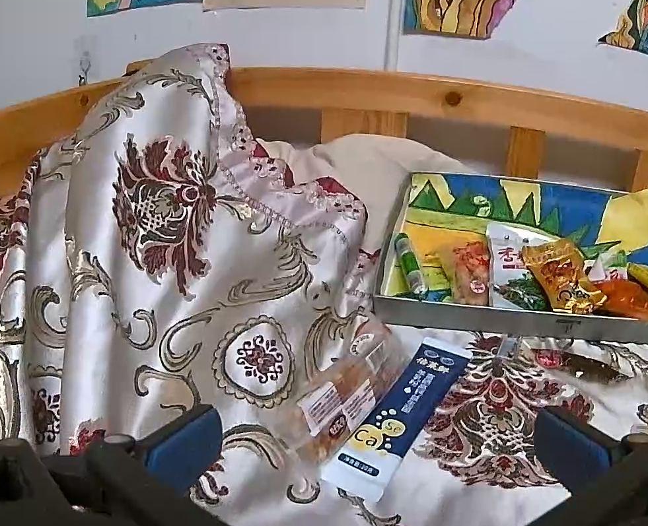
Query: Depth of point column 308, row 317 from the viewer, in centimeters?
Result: ~40.2 centimeters.
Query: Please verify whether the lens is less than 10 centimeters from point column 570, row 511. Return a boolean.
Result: True
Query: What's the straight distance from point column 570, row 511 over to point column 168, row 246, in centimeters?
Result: ~38.5 centimeters.
